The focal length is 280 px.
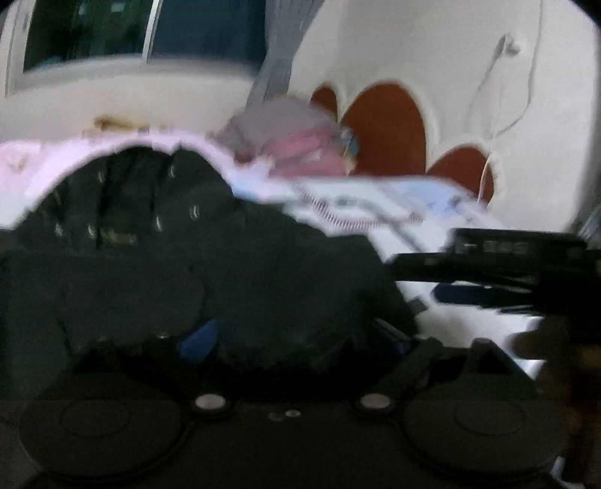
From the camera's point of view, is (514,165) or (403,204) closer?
(403,204)

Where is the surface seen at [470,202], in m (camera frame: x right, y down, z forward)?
(0.540, -0.171, 0.736)

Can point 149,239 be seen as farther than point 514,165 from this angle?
No

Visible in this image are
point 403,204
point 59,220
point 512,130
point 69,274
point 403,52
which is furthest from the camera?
point 403,52

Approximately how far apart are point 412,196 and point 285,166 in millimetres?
724

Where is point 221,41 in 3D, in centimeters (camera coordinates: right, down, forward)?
(-44.4, -131.3, 129.2)

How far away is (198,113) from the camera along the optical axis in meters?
1.486

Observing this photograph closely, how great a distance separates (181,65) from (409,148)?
1.356 metres

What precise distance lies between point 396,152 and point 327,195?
1.001m

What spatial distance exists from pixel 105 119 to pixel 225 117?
30.75 inches

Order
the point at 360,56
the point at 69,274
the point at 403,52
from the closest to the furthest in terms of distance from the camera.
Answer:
1. the point at 69,274
2. the point at 403,52
3. the point at 360,56

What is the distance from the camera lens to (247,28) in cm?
130.0

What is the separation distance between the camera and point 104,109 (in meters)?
1.145

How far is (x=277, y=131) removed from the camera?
1.268 meters

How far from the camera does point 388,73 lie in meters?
1.230

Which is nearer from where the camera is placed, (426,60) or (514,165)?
(514,165)

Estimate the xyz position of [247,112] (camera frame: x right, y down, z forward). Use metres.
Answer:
(-0.276, -0.844, 1.463)

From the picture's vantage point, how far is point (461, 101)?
3.218 ft

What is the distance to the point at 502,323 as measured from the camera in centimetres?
31.0

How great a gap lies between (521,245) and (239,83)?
1841 mm

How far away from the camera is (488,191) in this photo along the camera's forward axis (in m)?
0.929

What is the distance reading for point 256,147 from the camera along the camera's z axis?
1.252 m

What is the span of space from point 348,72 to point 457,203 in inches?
52.14
